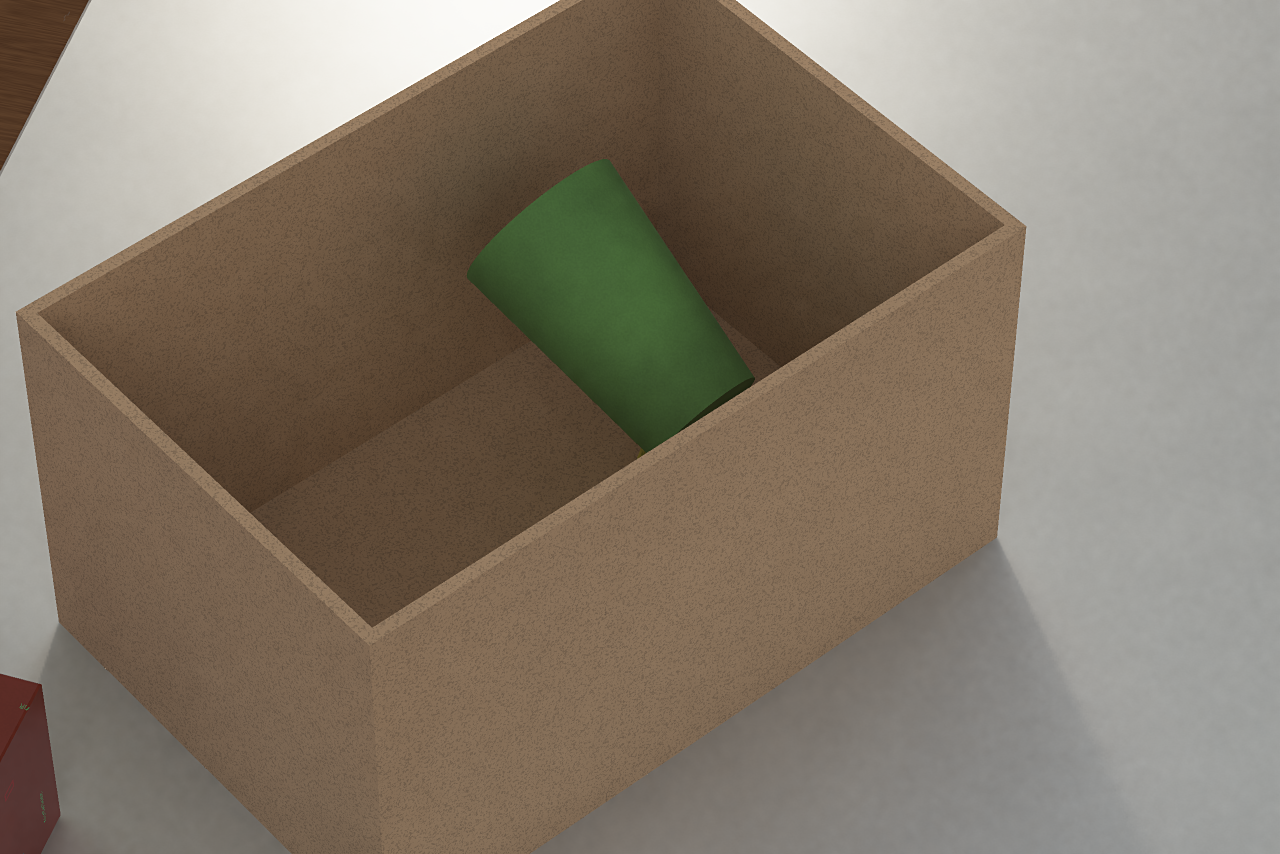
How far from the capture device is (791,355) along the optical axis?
1.813m

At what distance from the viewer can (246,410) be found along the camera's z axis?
1.731 meters

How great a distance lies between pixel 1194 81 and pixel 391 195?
403mm

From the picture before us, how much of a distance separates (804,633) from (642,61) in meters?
0.235

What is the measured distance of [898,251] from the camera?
1710 millimetres

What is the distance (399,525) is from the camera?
176.8 centimetres

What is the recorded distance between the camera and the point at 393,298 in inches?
69.01

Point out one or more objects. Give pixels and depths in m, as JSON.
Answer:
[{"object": "cup", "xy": [611, 306], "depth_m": 1.681}]

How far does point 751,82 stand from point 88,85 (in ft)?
1.123

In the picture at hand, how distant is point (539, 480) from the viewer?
1784 mm

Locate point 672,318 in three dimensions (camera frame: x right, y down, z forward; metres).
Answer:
(0.012, -0.040, 1.685)

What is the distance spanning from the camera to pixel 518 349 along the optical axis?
6.006 ft

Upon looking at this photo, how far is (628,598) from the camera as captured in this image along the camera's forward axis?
5.271 ft

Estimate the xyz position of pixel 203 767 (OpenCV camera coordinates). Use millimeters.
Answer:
(-161, 126, 1692)

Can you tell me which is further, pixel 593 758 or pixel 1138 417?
pixel 1138 417

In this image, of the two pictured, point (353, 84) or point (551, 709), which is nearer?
point (551, 709)

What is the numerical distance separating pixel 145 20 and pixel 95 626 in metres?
0.356

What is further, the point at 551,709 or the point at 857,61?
the point at 857,61
